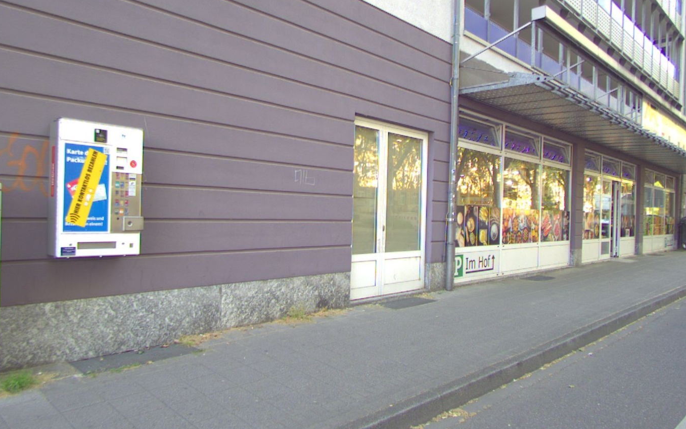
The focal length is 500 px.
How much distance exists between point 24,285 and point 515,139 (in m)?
11.0

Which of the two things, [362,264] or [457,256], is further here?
[457,256]

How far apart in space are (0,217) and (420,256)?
5891 mm

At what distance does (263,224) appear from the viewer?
215 inches

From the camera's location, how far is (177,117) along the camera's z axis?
4.60 meters

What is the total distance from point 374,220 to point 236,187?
2.59 m

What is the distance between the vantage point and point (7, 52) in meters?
3.53

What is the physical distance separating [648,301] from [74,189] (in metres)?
8.59

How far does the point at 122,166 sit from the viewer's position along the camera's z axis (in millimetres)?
3937

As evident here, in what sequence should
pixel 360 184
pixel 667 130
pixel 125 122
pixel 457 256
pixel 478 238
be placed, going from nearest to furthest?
pixel 125 122
pixel 360 184
pixel 457 256
pixel 478 238
pixel 667 130

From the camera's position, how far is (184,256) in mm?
4690

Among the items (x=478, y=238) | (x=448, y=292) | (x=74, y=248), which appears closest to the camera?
(x=74, y=248)

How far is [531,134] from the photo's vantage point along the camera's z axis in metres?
11.8

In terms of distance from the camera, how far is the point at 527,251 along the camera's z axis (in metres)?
11.1

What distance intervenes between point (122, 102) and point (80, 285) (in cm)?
154

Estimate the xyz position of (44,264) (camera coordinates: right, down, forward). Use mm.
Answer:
(-2349, 380, 3748)

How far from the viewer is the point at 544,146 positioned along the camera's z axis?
45.2ft

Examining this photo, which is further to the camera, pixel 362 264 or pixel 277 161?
pixel 362 264

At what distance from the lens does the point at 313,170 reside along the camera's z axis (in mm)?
6009

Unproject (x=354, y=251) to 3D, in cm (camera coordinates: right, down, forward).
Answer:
(15, 48, 679)

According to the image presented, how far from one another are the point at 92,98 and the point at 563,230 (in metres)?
11.5

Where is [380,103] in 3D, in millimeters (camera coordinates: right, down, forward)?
(507, -1465, 6990)
